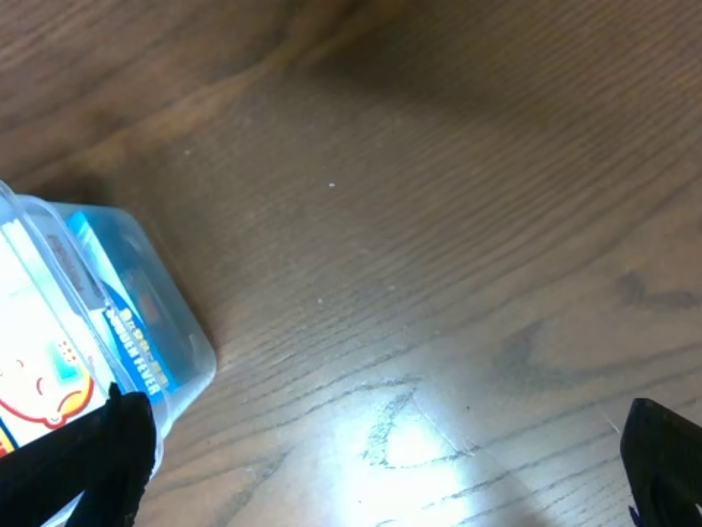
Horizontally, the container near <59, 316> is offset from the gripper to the left.
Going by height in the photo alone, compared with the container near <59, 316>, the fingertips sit lower.
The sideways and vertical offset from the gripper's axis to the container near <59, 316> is 5.3 inches to the left and 1.2 inches down.
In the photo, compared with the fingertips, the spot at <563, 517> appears lower.
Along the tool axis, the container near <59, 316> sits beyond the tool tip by 3.7 inches.
